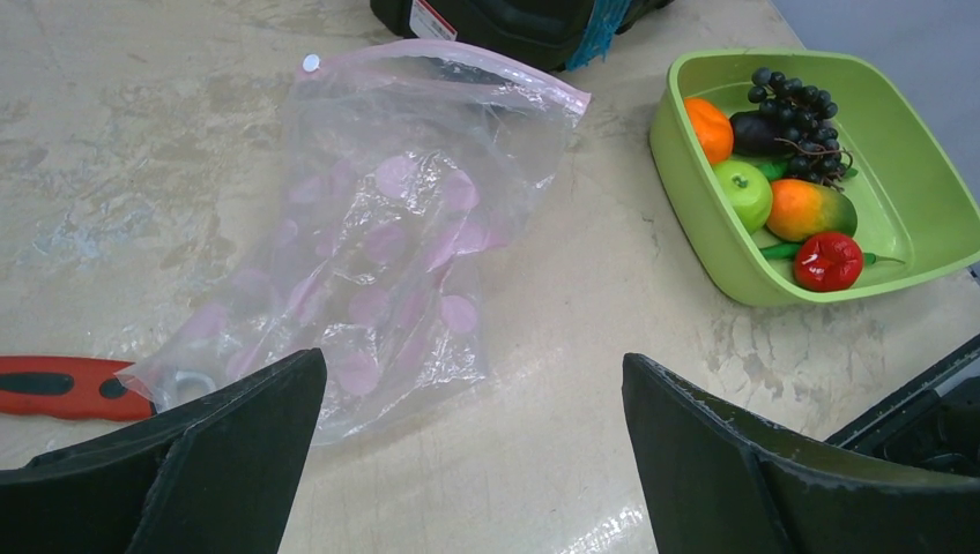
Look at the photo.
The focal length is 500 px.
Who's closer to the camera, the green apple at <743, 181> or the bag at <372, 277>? The bag
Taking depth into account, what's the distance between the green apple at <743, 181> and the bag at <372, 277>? 0.35 meters
